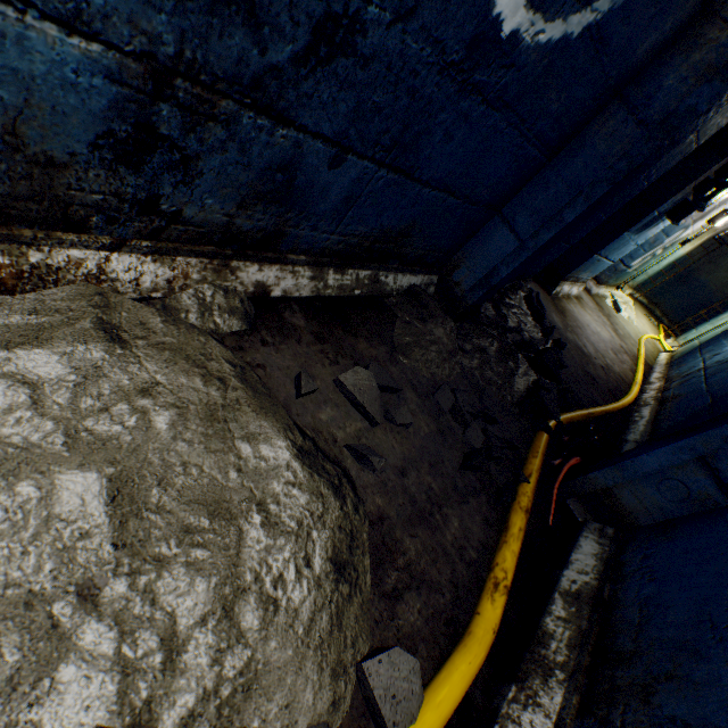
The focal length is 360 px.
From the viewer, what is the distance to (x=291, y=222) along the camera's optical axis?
1265mm

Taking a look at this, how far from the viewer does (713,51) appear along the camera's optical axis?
1.39 m

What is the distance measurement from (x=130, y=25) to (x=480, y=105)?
1.04 m

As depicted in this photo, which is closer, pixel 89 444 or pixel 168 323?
pixel 89 444

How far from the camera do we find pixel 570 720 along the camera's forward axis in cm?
100

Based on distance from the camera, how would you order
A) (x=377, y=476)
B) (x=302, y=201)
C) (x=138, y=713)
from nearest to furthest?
(x=138, y=713) < (x=302, y=201) < (x=377, y=476)

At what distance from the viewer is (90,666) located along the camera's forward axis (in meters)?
0.62

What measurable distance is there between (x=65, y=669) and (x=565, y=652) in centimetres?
139

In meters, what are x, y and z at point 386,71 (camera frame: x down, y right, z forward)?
(-0.77, 0.06, 0.96)

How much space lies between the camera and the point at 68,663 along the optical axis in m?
0.61

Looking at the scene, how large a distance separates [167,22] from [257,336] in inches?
33.0

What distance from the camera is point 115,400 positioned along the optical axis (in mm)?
843

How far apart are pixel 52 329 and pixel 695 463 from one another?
238cm

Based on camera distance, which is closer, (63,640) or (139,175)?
(63,640)

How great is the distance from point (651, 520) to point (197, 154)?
2339mm

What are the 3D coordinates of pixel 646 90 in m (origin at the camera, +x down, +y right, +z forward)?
(-1.15, 1.19, 1.53)

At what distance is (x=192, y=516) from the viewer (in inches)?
32.8

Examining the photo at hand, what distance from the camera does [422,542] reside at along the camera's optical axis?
1252 millimetres

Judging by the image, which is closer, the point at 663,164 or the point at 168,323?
the point at 168,323

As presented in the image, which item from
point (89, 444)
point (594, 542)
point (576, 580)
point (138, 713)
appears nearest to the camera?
point (138, 713)

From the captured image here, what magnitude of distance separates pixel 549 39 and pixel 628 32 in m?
0.41

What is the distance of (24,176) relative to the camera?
76 centimetres

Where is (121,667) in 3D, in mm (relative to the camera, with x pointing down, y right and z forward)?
(526, -422, 632)
